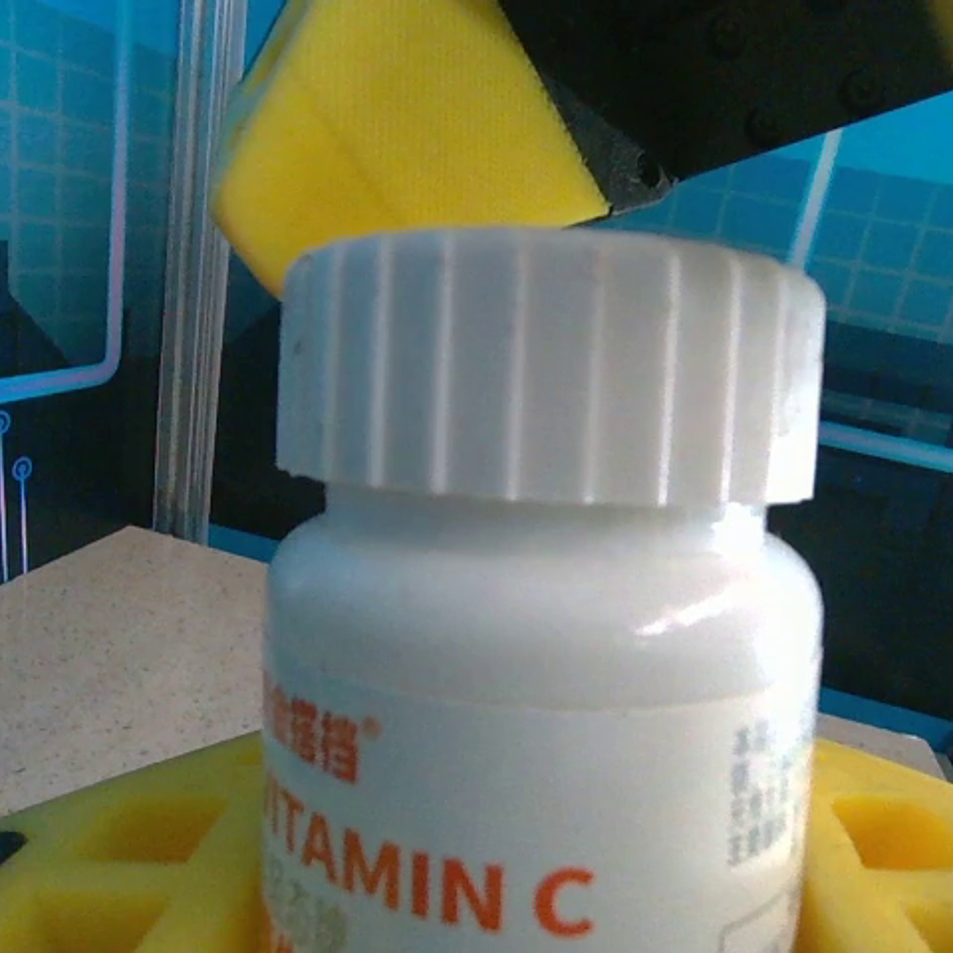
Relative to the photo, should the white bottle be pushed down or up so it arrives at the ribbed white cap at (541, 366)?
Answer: Up
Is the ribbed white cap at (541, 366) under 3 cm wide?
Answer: Yes
